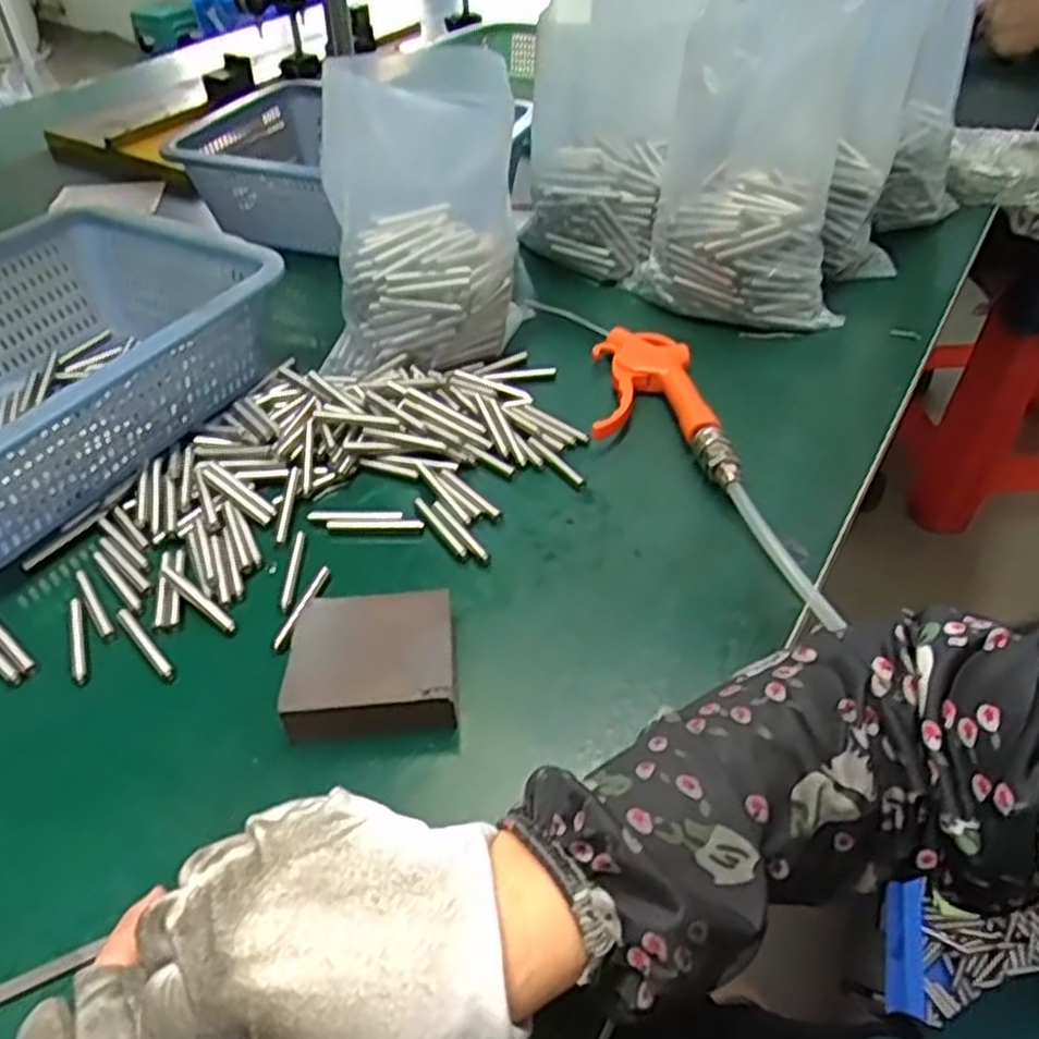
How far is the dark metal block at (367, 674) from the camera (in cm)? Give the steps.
Edges: (277, 696), (457, 694)
Actual span ≈ 8.9 cm
Span in pixels = √((457 − 277)² + (696 − 694)²) = 180 px
Focal length ≈ 830 px
Depth = focal length × actual span / span in pixels = 830 × 8.9 / 180 = 41.0 cm
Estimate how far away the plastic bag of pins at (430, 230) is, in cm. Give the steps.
Edges: (428, 48), (426, 367)
Actual span ≈ 23.4 cm
Span in pixels = √((428 − 426)² + (367 − 48)²) = 319 px
Depth = focal length × actual span / span in pixels = 830 × 23.4 / 319 = 60.9 cm
